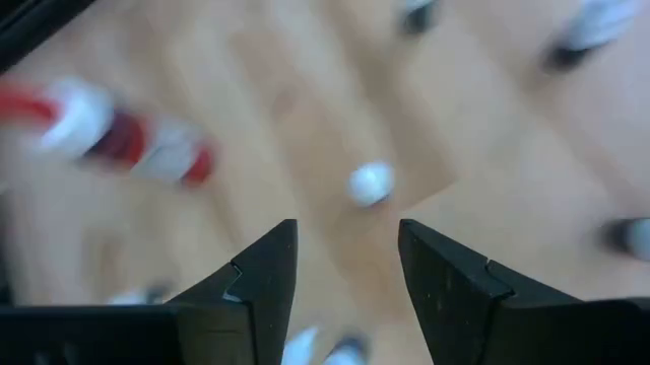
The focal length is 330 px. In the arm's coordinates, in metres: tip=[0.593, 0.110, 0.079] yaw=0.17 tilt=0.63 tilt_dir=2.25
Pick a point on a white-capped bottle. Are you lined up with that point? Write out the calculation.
White-capped bottle: pixel (371, 183)
Spot straight below the gripper: (390, 240)
Offset right in the picture ~ -0.003 m
Offset up in the picture ~ 0.027 m
Picture right, in the arm's axes = (cos(yaw), sin(yaw)) = (cos(0.17), sin(0.17)) = (0.986, 0.169)
Picture up, in the arm's axes = (-sin(yaw), cos(yaw)) = (-0.169, 0.986)
Move = offset right * picture right + offset up * picture up = -0.003 * (0.986, 0.169) + 0.027 * (-0.169, 0.986) = (-0.008, 0.026) m
Goal = tip + move = (0.593, 0.110) + (-0.008, 0.026) = (0.585, 0.136) m
Length of the move = sqrt((-0.008)**2 + 0.026**2) = 0.027 m
Lined up (within 0.02 m)? 0.027 >= 0.02, so no
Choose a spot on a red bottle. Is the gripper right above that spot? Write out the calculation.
Red bottle: pixel (121, 137)
Spot straight below the gripper: (390, 240)
Offset right in the picture ~ -0.109 m
Offset up in the picture ~ 0.046 m
Picture right, in the arm's axes = (cos(yaw), sin(yaw)) = (cos(0.17), sin(0.17)) = (0.986, 0.169)
Picture up, in the arm's axes = (-sin(yaw), cos(yaw)) = (-0.169, 0.986)
Move = offset right * picture right + offset up * picture up = -0.109 * (0.986, 0.169) + 0.046 * (-0.169, 0.986) = (-0.115, 0.027) m
Goal = tip + move = (0.593, 0.110) + (-0.115, 0.027) = (0.478, 0.137) m
Length of the move = sqrt((-0.115)**2 + 0.027**2) = 0.118 m
Lined up (within 0.02 m)? 0.118 >= 0.02, so no
